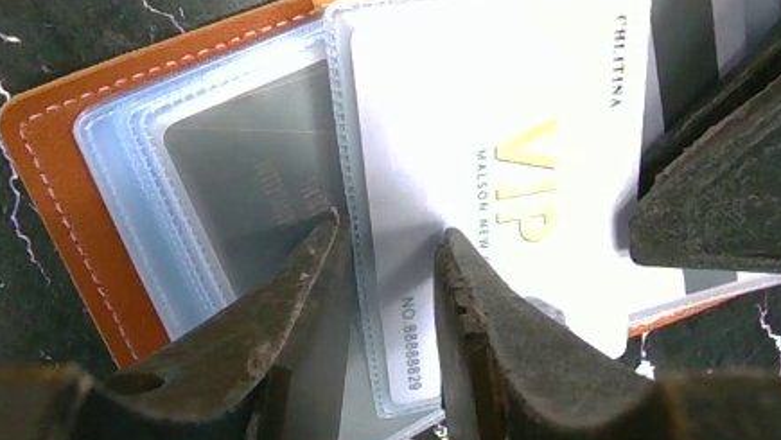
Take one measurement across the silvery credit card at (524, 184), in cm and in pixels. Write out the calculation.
Real size ≈ 5.8 cm
Endpoints: (350, 207), (638, 170)
Size in pixels = √((638 − 350)² + (207 − 170)²) = 290 px
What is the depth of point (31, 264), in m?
0.142
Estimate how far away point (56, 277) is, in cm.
14.4
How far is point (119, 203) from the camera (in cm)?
14.0
